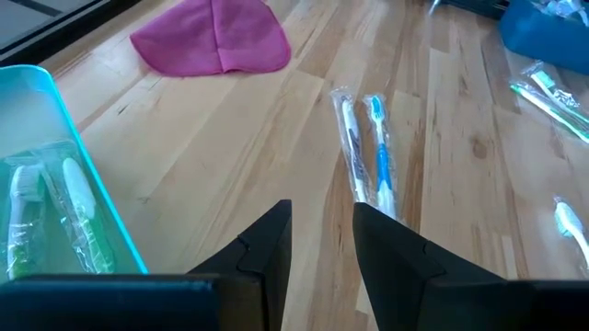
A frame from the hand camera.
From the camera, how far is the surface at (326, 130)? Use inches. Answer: 12.5 inches.
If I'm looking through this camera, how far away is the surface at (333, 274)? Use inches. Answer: 8.9 inches.
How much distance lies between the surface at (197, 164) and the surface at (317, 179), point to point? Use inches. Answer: 4.3 inches.
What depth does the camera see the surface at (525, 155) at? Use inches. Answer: 13.8 inches.
